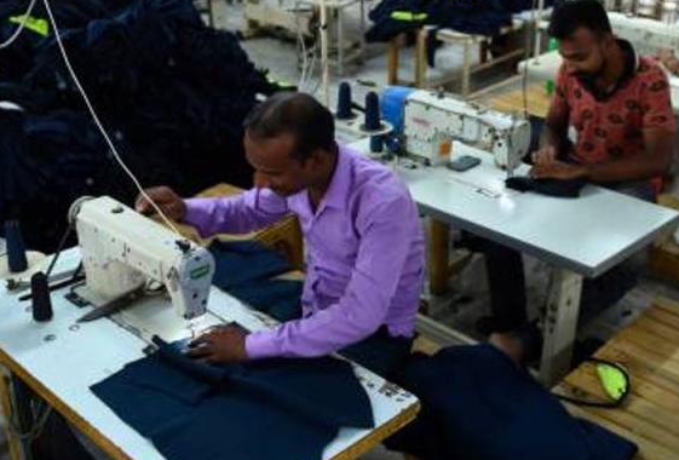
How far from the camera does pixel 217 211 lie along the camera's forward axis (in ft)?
8.31

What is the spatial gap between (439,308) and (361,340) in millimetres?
1612

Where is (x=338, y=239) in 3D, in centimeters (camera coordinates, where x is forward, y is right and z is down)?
(229, 0, 2)

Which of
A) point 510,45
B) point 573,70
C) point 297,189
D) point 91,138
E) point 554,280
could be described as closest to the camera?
point 297,189

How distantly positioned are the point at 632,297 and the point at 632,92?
101 cm

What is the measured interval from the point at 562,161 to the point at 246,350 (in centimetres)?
173

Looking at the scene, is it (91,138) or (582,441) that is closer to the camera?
(582,441)

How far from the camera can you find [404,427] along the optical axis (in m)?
2.16

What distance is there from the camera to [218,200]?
256cm

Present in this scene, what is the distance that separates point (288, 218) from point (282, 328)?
4.81ft

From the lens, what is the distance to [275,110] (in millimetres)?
2026

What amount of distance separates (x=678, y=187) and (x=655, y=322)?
84.6 inches

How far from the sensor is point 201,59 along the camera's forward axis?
14.6 feet

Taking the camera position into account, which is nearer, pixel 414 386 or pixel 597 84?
pixel 414 386

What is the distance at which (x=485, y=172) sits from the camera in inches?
126

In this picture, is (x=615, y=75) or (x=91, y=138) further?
(x=91, y=138)

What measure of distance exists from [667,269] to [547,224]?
113cm

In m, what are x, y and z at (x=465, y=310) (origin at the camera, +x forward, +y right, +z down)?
(3.87, 0.51, 0.32)

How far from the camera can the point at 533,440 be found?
206cm

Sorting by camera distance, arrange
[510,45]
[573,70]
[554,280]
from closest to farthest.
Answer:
[554,280] → [573,70] → [510,45]

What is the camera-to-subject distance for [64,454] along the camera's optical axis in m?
2.37

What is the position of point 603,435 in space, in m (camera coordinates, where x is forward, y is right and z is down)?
(2.26, 0.62, 0.48)

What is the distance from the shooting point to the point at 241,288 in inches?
108
